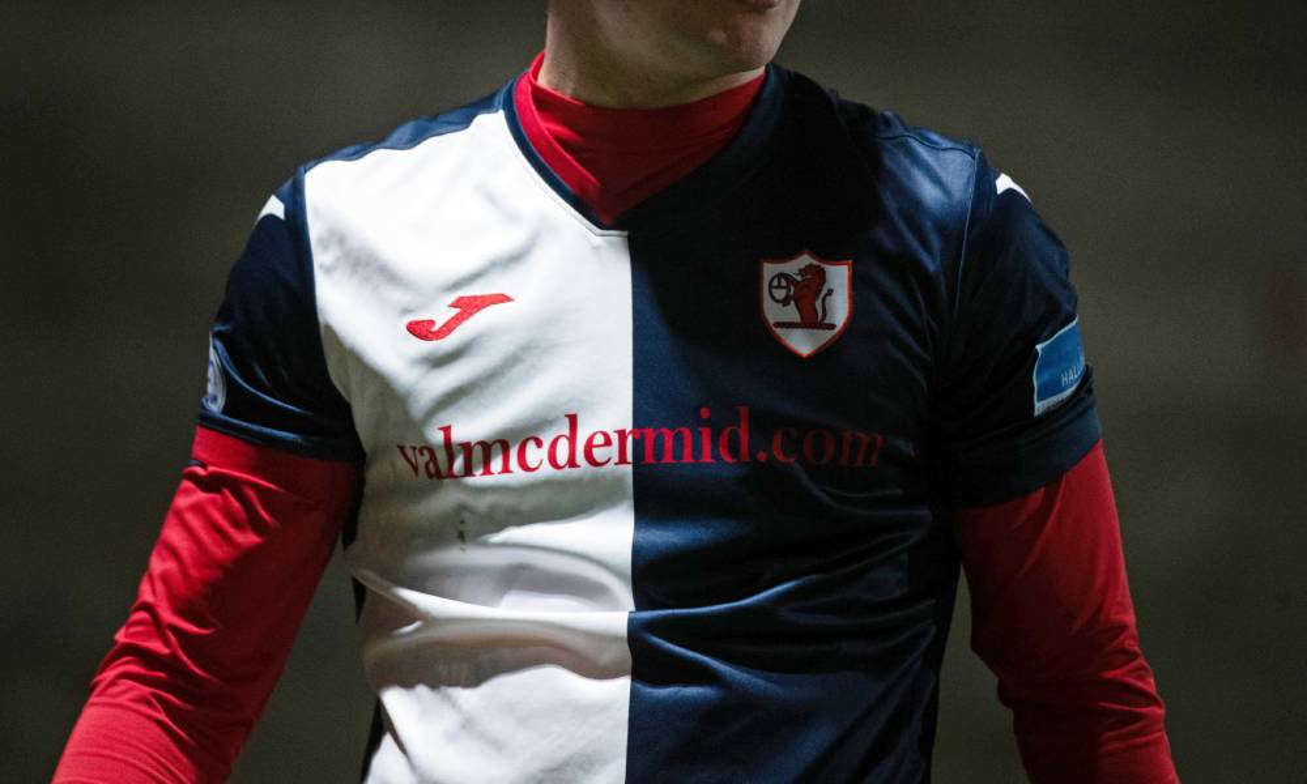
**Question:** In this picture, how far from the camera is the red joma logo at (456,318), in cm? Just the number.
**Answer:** 137.8

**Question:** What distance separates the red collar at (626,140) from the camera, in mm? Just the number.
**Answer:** 1395

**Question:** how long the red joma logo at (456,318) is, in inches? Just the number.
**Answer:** 2.5

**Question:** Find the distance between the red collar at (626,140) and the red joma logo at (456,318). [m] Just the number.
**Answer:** 0.155

